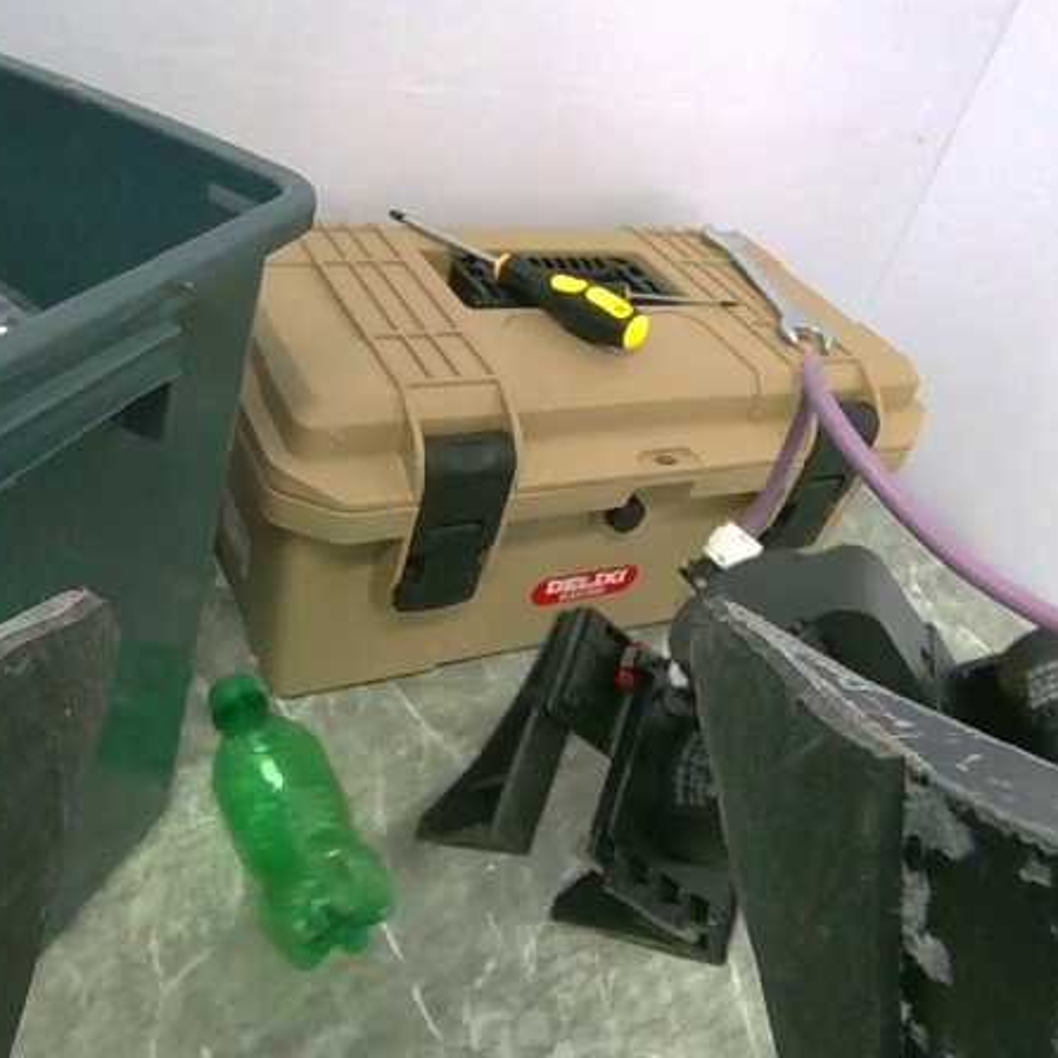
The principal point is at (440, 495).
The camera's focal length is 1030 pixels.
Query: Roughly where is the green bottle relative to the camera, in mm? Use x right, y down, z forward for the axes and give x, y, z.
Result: (-58, 169, 466)
